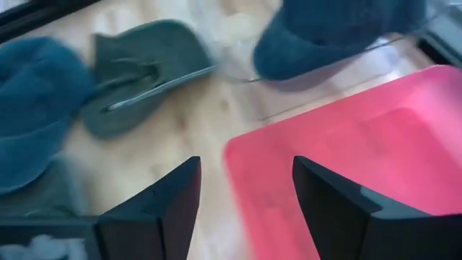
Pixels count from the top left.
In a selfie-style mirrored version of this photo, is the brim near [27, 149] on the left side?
no
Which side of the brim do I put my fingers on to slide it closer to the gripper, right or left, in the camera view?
left
